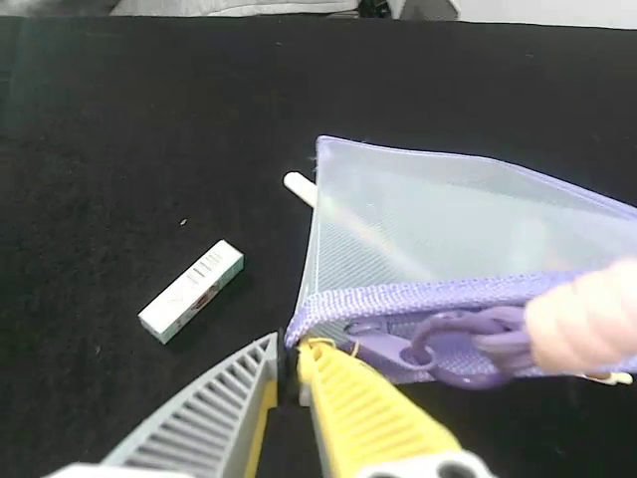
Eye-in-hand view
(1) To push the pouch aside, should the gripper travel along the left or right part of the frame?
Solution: right
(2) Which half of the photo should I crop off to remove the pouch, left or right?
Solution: right
